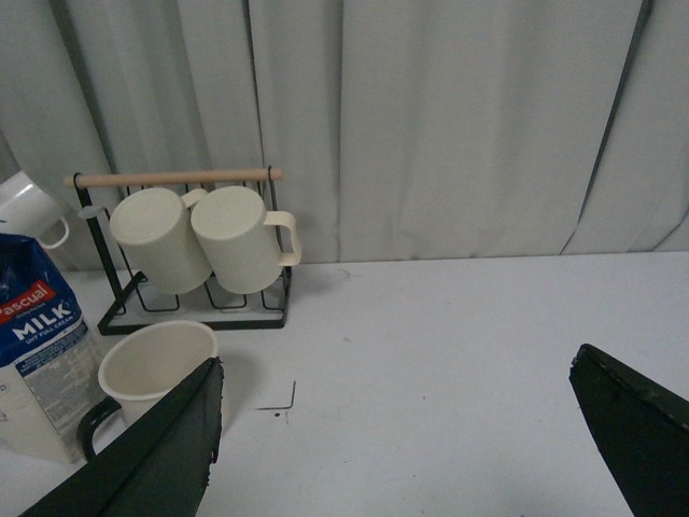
[INFO] in-plane offset from the gripper axis to the cup seen at (x=152, y=367) (inches; count left and down as positive): (+7.5, +8.5)
[INFO] L/R of the milk seen at (x=38, y=345) w.r.t. gripper: left
[INFO] the milk seen at (x=38, y=345) forward distance from tips along the gripper's axis (inches): 6.8
